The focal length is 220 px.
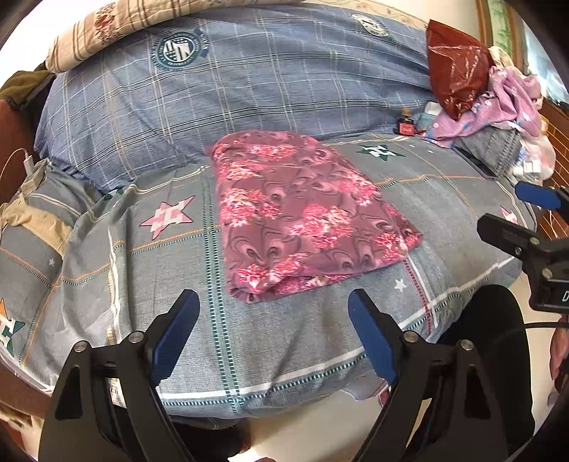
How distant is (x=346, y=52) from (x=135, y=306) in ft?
2.49

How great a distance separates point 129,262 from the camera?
0.30 meters

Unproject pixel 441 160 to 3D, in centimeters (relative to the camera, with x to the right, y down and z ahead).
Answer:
(44.7, -18.9, 44.1)

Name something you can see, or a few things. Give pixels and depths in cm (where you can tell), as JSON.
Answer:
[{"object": "grey patterned bed sheet", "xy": [149, 269], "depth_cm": 28.9}, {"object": "dark knee", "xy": [490, 355]}, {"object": "pink floral garment", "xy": [302, 216], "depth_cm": 24.3}]

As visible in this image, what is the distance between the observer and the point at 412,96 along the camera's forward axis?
0.54 meters

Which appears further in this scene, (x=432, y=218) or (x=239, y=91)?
(x=239, y=91)

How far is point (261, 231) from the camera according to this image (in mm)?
231

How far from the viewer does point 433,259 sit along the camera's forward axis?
0.24 meters

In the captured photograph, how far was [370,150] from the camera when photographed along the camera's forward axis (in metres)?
0.48

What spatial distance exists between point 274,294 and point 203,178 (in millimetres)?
334

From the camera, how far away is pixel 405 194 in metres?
0.36

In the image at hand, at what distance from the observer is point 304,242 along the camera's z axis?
219 millimetres

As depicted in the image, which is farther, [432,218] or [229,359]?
[432,218]

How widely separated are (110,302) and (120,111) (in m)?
0.46

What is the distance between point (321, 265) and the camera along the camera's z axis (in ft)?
0.68

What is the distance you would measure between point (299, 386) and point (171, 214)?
13.56 inches

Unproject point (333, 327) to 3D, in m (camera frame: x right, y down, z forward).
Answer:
(0.060, 0.099, 0.205)

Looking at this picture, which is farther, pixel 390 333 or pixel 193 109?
pixel 193 109
